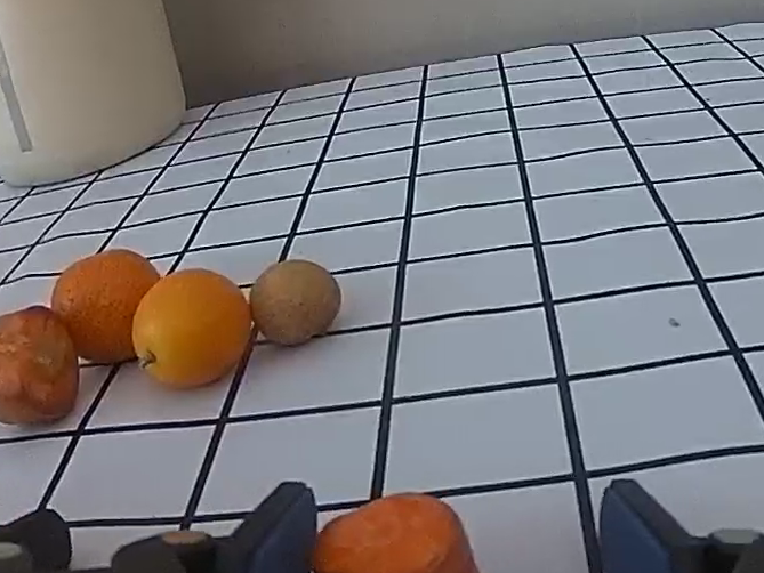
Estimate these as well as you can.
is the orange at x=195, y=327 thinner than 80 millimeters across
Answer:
yes
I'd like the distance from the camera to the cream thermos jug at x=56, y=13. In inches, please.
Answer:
16
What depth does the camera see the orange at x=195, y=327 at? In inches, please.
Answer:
9
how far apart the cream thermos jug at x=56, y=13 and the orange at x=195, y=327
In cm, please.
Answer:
29
